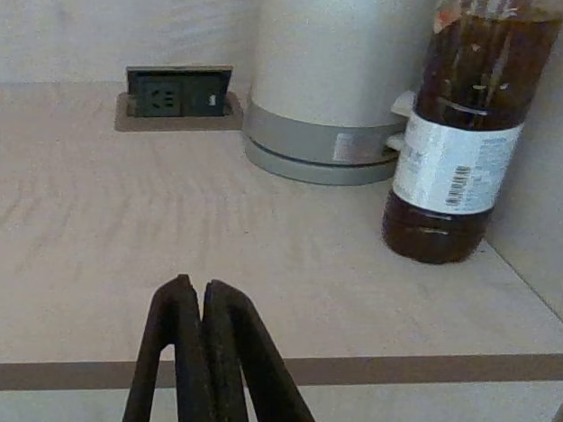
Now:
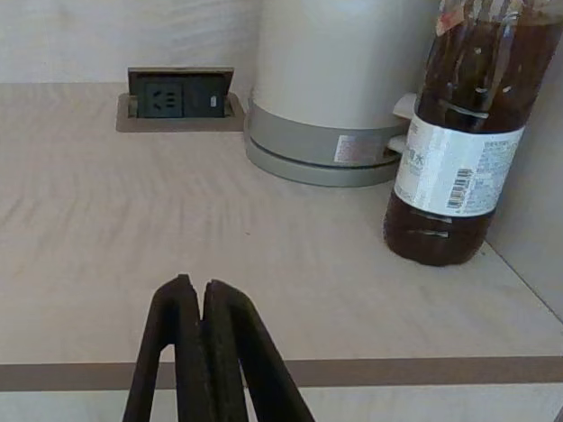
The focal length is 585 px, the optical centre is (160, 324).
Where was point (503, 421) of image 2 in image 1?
[502, 419]
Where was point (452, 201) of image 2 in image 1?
[451, 199]
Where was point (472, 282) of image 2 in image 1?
[471, 280]
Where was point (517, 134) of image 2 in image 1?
[515, 131]
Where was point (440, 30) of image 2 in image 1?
[437, 27]
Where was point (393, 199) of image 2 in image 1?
[391, 197]
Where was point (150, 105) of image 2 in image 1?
[149, 105]
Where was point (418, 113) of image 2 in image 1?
[416, 110]
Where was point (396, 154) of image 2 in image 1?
[395, 152]
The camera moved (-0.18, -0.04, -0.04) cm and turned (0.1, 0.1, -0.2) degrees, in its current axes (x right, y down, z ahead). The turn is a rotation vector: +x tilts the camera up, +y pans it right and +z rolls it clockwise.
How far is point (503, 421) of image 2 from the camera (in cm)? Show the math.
Match in image 1: (502, 419)
Lens distortion: small
With the camera's turn undone = (502, 419) rotated by (-0.1, -0.1, 0.2) degrees = (500, 421)
Parallax in x = 500 - 503 = -3 px, too small to triangulate
Estimated depth ≈ 33.3 cm
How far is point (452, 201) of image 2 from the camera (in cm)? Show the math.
Match in image 1: (451, 199)
Lens distortion: small
With the camera's turn undone = (451, 199) rotated by (-0.1, -0.1, 0.2) degrees = (450, 201)
Parallax in x = 450 - 452 = -2 px, too small to triangulate
Estimated depth ≈ 34.1 cm
